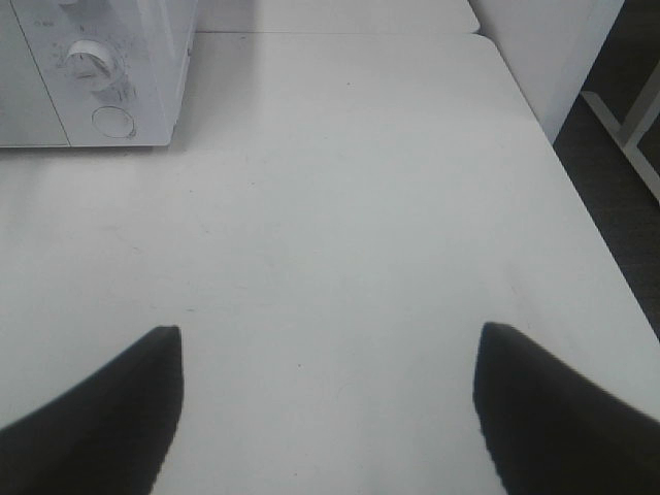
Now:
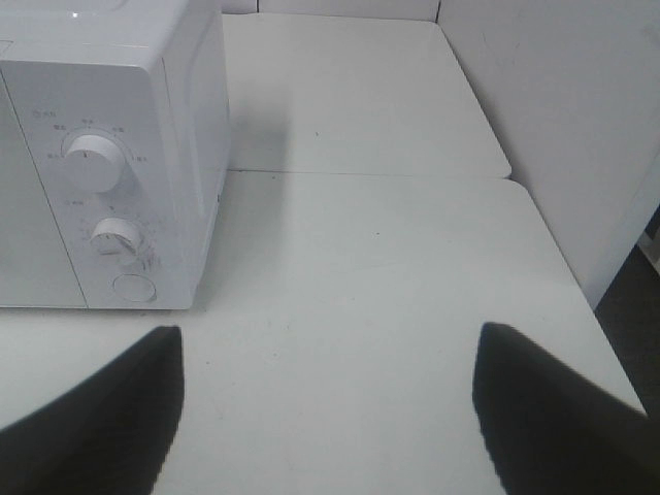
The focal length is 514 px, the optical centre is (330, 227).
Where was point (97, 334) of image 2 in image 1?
[83, 172]
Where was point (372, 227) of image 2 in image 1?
[343, 78]
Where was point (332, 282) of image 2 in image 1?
[305, 125]
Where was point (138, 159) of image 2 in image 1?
out of view
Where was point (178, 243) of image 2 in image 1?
[151, 69]
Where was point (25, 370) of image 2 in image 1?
[17, 202]
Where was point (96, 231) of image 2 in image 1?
[69, 53]
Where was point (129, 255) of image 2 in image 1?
[104, 78]
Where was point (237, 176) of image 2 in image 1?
[207, 38]
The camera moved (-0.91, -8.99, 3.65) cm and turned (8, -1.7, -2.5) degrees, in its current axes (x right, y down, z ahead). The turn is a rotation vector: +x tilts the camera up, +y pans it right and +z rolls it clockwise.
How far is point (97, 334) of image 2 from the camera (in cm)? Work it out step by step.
Match in image 1: (83, 172)
Lens distortion: small
Corrected for the turn = (83, 172) rotated by (-8, 1.7, 2.5) degrees = (104, 234)
Disparity in y = 234 - 334 = -100 px
Pixels from centre = 234 - 227 = 7 px
Depth = (focal length × move down - pixels from centre × move ahead) / disparity = (514 × (-8.99) - 7 × 3.65) / (-100) = (-4620.86 - 25.55) / (-100) = -4646.41 / (-100) = 46.5 cm
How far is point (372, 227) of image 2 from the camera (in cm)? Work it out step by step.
Match in image 1: (343, 78)
Lens distortion: small
Corrected for the turn = (343, 78) rotated by (-8, 1.7, 2.5) degrees = (362, 154)
Disparity in y = 154 - 227 = -73 px
Pixels from centre = 154 - 227 = -73 px
Depth = (focal length × move down - pixels from centre × move ahead) / disparity = (514 × (-8.99) - (-73) × 3.65) / (-73) = (-4620.86 - (-266.45)) / (-73) = -4354.41 / (-73) = 59.6 cm
